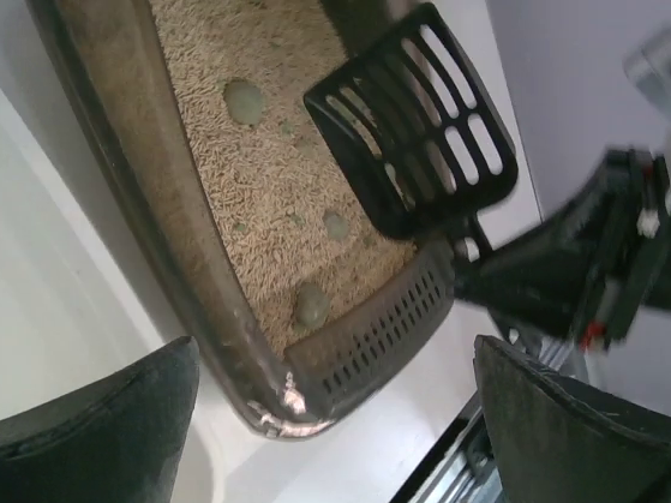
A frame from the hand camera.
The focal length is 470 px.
gripper tip distance to the pellet-filled litter box at 185,89 (millimetres)	241
